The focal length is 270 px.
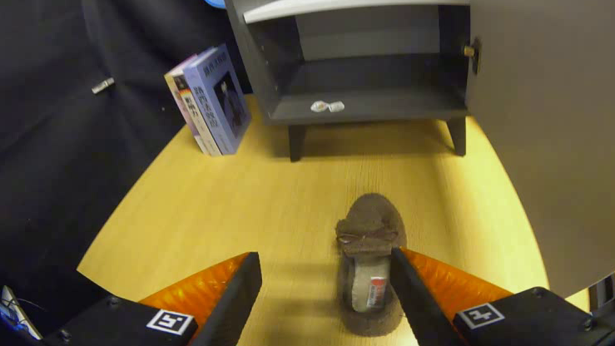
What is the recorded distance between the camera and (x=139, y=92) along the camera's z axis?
848 millimetres

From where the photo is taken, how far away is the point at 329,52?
627 mm

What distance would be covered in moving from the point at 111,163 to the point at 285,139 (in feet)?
2.44

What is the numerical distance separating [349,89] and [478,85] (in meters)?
0.26

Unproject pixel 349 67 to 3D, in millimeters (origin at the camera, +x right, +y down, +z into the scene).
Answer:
(94, -277, 579)

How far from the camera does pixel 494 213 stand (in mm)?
350

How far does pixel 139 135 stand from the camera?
37.18 inches

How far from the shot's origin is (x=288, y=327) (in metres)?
0.32

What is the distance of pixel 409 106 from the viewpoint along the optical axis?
0.42 m

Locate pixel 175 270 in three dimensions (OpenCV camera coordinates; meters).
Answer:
(-0.237, 0.207, 0.422)

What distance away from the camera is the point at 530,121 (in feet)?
0.62

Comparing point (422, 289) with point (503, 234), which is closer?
point (422, 289)

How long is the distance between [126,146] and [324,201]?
89.9 cm

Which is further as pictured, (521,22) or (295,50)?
(295,50)

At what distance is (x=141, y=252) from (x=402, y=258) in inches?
21.05

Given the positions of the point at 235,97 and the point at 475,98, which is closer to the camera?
the point at 475,98

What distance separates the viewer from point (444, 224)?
1.206 feet

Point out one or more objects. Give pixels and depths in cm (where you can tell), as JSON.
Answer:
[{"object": "brown fuzzy slipper", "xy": [369, 265]}, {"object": "wooden table", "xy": [251, 215], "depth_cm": 48.1}, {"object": "grey shoe cabinet", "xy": [351, 7]}]
